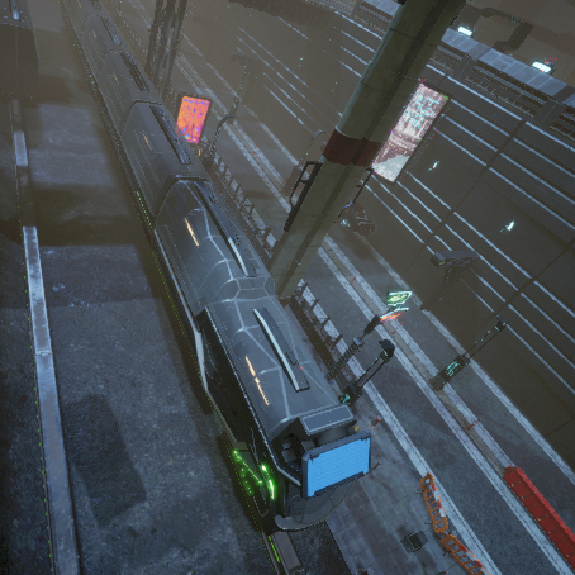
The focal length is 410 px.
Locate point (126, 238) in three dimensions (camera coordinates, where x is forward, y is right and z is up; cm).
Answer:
(2279, -955, 292)

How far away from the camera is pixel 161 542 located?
13.6 meters

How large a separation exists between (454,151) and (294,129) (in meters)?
16.9

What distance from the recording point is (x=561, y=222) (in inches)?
862

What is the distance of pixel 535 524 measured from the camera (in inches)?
768

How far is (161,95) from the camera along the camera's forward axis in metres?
30.9

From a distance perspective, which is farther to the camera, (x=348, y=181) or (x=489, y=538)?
(x=489, y=538)

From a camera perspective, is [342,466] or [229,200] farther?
[229,200]

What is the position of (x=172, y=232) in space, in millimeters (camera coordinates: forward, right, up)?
(19541, -5767, 2799)

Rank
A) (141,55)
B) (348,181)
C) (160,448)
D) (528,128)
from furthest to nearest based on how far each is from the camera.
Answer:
(141,55)
(528,128)
(348,181)
(160,448)

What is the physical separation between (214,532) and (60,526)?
16.8 feet

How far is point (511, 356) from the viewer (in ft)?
81.3

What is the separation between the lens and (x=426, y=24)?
13308mm

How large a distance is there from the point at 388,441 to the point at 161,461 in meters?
9.95

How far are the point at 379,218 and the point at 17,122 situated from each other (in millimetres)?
26693

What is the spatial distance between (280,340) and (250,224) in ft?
42.8

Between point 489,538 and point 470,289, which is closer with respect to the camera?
point 489,538

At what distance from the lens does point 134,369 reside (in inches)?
686

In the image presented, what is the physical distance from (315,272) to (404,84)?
44.5ft

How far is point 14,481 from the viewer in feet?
40.9

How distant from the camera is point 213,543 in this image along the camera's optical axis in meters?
14.3

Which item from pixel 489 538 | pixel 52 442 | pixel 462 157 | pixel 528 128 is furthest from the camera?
pixel 462 157

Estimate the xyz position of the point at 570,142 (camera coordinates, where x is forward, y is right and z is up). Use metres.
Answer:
(21.56, 14.03, 7.39)
